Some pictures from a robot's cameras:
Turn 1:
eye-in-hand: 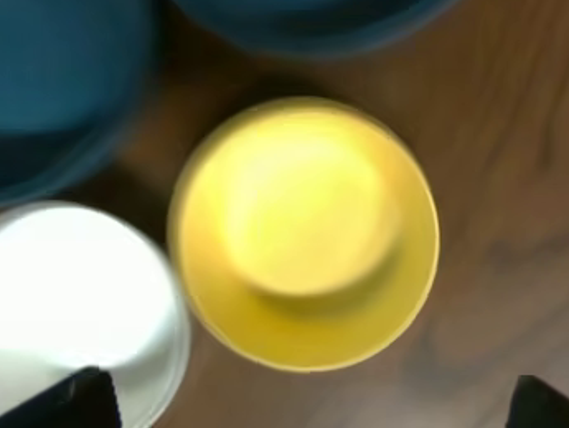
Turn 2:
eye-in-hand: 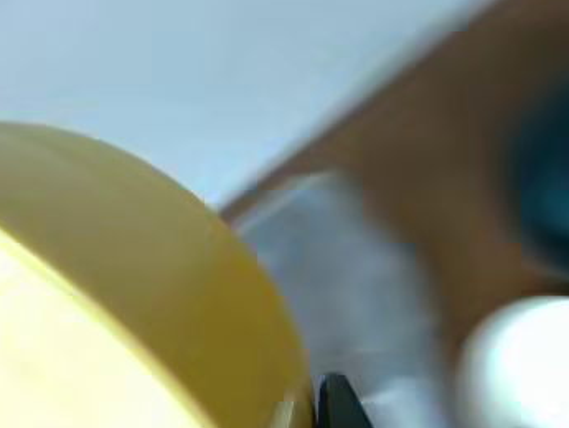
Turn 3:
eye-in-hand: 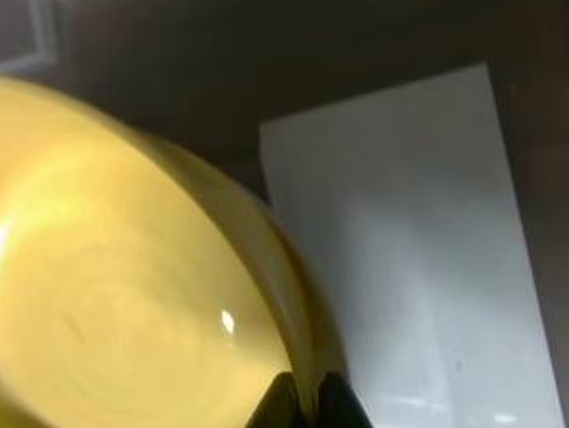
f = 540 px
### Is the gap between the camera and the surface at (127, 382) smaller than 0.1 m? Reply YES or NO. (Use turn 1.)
NO

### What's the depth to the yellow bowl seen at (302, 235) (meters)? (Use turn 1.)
Approx. 0.287 m

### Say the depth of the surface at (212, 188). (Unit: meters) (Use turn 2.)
Approx. 0.662 m

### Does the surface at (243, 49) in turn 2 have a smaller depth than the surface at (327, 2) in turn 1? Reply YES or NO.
NO

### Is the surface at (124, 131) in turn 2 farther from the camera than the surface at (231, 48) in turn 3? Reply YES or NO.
YES

